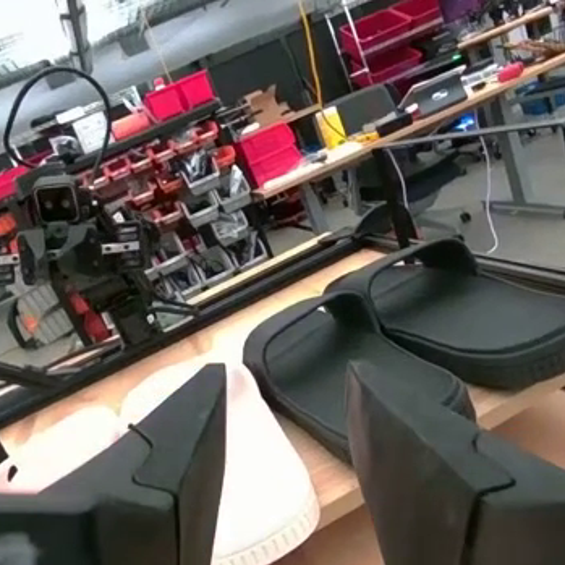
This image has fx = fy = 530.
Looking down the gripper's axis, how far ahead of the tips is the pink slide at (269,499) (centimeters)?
~10.9 cm.
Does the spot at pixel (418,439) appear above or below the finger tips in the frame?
Below.
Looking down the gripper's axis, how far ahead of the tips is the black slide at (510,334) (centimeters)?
~19.0 cm.
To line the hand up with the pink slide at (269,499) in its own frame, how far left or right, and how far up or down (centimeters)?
Right 0.7 cm and down 12.8 cm.
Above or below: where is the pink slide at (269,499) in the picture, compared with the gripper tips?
Below.
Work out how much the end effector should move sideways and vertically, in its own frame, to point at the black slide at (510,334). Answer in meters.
Right 0.155 m and down 0.077 m.
